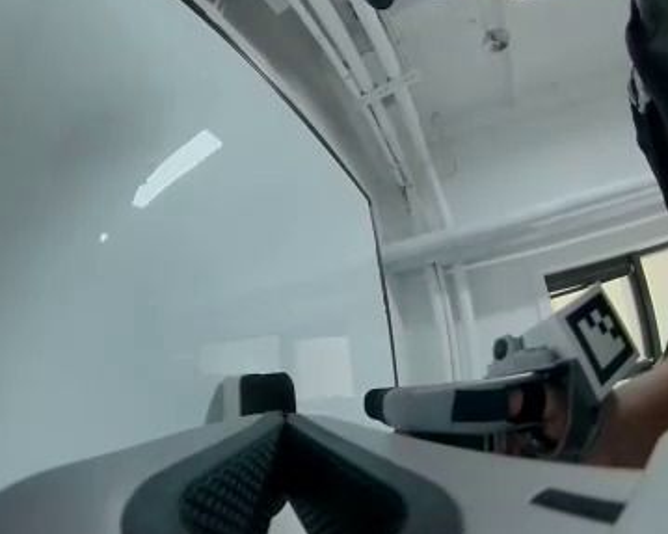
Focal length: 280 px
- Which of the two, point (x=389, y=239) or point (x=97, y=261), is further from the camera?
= point (x=389, y=239)
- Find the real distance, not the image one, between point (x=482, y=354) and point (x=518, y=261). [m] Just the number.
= 0.78
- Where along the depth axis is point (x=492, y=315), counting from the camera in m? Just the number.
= 2.07
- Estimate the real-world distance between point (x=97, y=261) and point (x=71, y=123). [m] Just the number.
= 0.10
